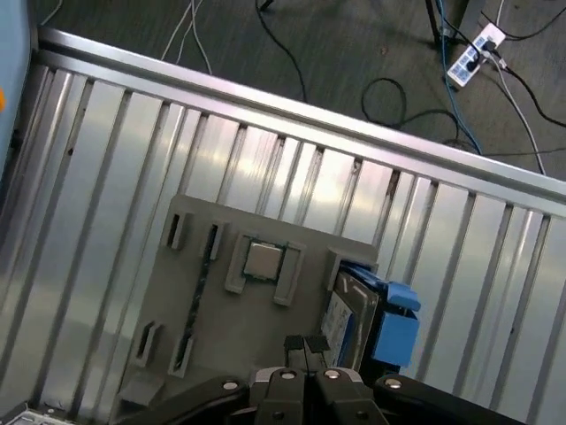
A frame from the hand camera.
Prompt: Give me the width of the small square chip at 263,259, please. Roughly is fine. Spell it out.
Response: three centimetres

Prompt: Looking at this photo, what's the depth of the small square chip at 263,259? Roughly is fine. Spell it out.
Response: thirty-three centimetres

